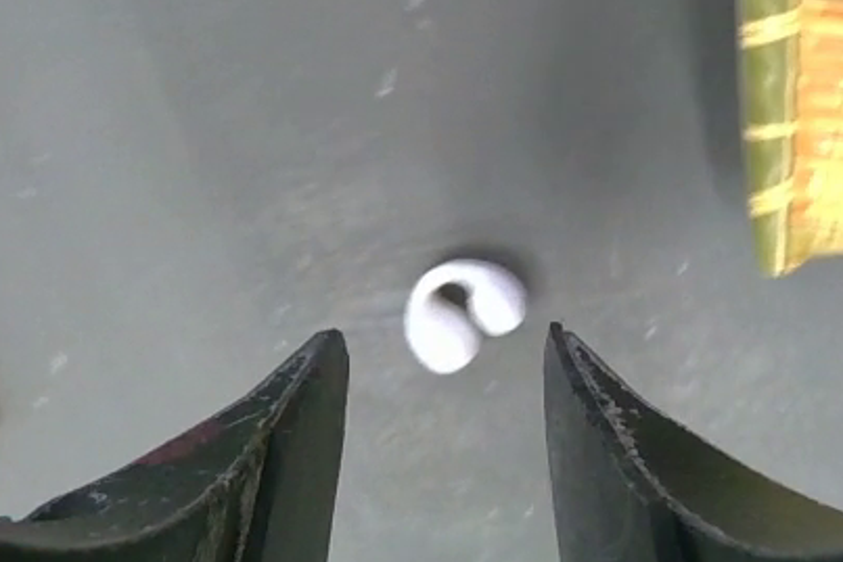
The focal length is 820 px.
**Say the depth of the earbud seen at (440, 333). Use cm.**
19.5 cm

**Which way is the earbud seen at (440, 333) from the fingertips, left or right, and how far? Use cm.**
left 0.2 cm

